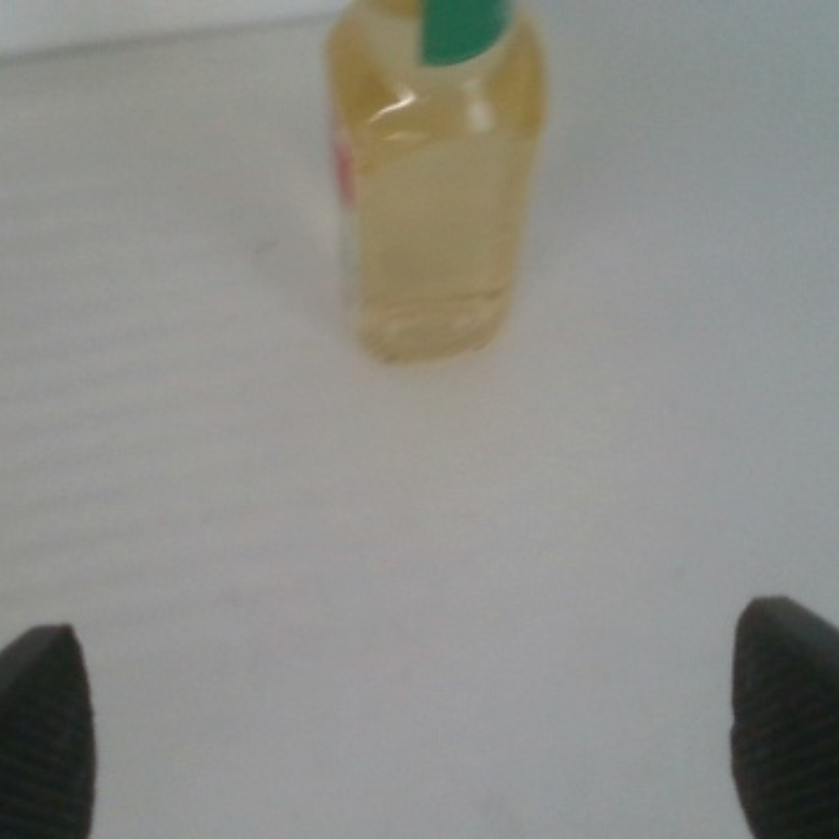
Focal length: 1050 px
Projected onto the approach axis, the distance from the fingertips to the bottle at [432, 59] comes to 19 cm.
